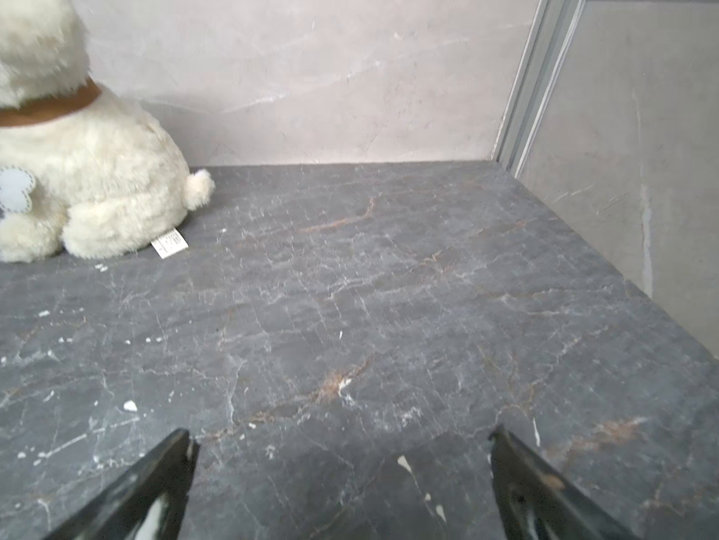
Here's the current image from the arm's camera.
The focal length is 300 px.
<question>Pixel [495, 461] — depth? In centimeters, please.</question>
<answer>About 9.2 cm</answer>
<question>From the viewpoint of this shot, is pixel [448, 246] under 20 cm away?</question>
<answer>No</answer>
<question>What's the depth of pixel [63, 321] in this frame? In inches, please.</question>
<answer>About 8.3 in</answer>
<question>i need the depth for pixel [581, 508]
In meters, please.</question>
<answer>About 0.064 m</answer>
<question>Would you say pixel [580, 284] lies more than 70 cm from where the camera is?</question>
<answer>No</answer>
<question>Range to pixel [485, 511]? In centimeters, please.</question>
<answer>About 14.8 cm</answer>
